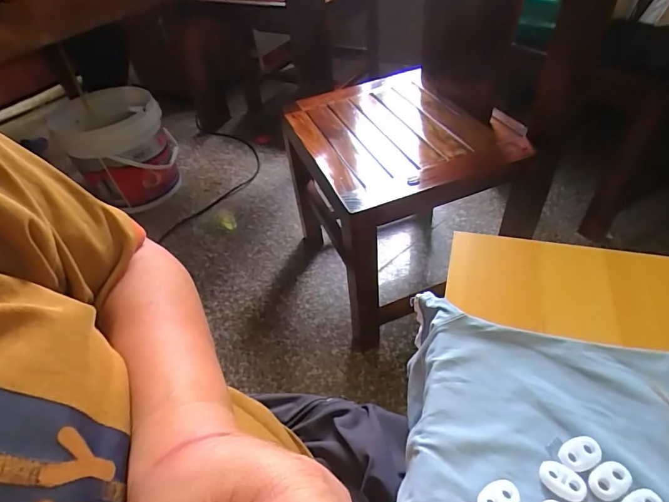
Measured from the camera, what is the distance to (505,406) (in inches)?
9.85

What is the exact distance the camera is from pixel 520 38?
1.096 metres

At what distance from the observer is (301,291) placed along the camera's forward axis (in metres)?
1.049

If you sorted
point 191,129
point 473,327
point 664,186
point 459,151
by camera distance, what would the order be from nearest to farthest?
point 473,327
point 459,151
point 664,186
point 191,129

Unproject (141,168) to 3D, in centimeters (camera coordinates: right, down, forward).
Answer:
(-63.9, -27.5, 132.9)

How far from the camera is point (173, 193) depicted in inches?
57.86

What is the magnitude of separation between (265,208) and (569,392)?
3.807ft

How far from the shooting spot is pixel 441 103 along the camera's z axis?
85.4cm

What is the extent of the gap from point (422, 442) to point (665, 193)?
114.5 cm

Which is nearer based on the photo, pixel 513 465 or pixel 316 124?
pixel 513 465

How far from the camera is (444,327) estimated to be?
29.1 cm

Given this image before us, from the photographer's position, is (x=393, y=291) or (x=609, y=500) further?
(x=393, y=291)

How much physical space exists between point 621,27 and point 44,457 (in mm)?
1149

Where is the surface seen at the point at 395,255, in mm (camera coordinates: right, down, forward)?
(171, 11, 1121)

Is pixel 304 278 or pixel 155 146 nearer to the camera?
pixel 304 278

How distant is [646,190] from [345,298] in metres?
0.818

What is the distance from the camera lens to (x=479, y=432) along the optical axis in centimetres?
23.9

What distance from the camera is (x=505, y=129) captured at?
745 mm

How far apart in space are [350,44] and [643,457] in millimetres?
2056

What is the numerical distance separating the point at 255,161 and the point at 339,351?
963mm

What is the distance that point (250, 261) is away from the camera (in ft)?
3.833

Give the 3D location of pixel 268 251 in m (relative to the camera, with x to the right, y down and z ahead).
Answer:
(-0.195, 0.002, 1.177)

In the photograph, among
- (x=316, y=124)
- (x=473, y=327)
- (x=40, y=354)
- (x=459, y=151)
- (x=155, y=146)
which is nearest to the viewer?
(x=40, y=354)
